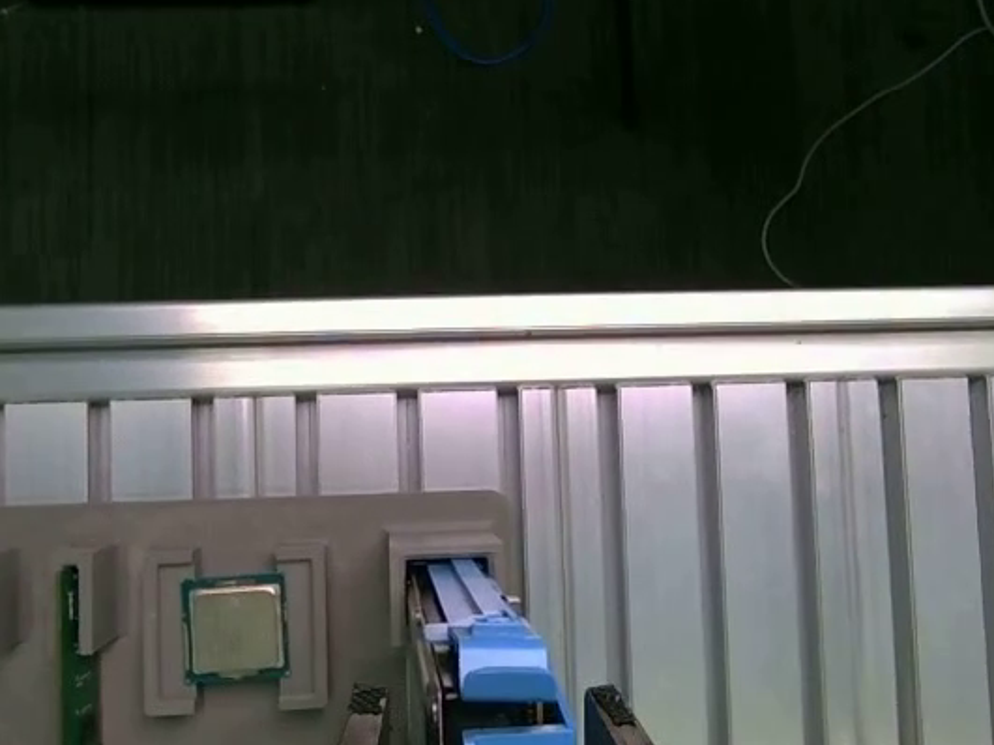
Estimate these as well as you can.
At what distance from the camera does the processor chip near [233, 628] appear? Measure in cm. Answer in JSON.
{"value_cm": 26.1}

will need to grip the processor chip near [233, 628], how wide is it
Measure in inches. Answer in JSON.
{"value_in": 1.4}

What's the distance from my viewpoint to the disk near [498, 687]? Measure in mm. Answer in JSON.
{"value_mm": 131}

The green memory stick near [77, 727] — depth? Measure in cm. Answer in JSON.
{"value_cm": 25.1}

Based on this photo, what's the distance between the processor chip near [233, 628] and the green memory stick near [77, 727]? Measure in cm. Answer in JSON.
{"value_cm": 6.1}

